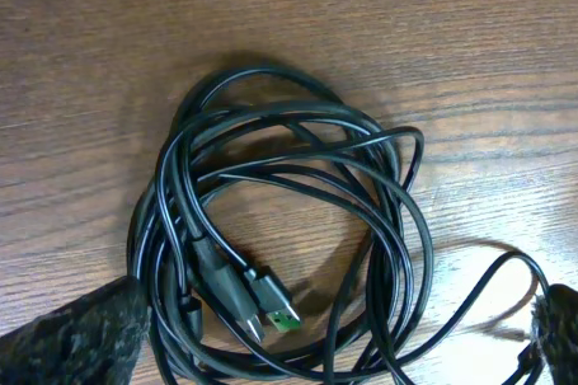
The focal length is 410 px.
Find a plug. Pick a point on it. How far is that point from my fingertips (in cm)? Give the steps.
Where the fingertips would meet: pixel (347, 303), depth ≈ 9.5 cm
Plug: pixel (269, 291), depth ≈ 15.9 cm
Ahead = object depth - fingertip depth = 15.9 - 9.5 = 6.4 cm
Right of the fingertips ≈ -3.1 cm
Down from the fingertips ≈ 1.8 cm
Distance = √(ahead² + right² + down²) = √(6.4² + (-3.1)² + 1.8²) = 7.3 cm
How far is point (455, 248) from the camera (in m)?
0.188
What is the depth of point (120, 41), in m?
0.140
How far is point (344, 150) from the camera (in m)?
0.155
